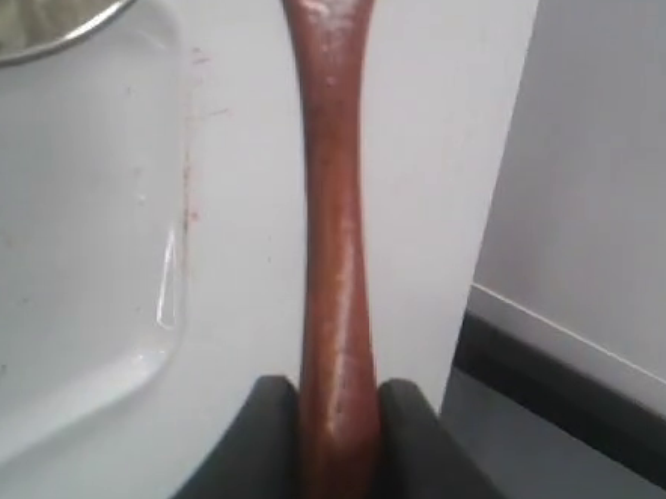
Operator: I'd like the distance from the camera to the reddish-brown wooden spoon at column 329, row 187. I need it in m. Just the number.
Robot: 0.106
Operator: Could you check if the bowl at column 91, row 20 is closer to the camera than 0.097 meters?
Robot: no
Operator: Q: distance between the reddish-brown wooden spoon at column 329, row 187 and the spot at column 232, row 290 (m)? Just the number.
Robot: 0.293
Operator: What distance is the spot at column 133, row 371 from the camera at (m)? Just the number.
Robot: 0.357
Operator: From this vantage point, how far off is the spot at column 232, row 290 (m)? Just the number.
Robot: 0.393
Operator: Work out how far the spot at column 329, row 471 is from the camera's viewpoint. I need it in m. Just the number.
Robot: 0.100
